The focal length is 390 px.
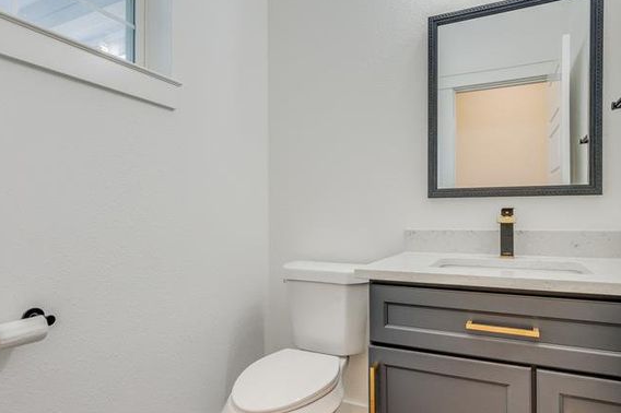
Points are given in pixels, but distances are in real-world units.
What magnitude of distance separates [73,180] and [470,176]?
145 centimetres

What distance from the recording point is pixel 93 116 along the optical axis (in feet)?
4.21

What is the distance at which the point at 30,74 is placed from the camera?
113 centimetres

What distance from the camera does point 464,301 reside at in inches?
43.1

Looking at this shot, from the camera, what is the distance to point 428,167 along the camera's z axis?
1.68 m

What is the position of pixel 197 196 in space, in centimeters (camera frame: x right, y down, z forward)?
(-47, -4, 166)

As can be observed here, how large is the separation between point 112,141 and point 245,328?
1.04 meters

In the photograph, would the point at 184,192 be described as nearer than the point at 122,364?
No

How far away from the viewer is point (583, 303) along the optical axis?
37.5 inches

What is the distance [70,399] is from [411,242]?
4.39 feet

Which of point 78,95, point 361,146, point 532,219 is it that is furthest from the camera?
point 361,146

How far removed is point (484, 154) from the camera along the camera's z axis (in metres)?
1.59

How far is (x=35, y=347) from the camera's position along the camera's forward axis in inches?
44.0

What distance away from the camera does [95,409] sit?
1.25m

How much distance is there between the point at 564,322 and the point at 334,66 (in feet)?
4.90

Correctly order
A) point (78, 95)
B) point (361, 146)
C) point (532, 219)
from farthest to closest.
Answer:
point (361, 146)
point (532, 219)
point (78, 95)

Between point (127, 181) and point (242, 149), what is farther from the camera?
point (242, 149)

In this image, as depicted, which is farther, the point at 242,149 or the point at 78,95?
the point at 242,149

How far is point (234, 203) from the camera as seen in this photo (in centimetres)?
187

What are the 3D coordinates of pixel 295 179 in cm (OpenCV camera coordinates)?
(-7, -14, 203)

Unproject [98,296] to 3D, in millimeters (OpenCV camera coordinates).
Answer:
(-674, 293, 1284)

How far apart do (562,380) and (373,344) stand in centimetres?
54

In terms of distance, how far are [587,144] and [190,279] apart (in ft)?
5.38
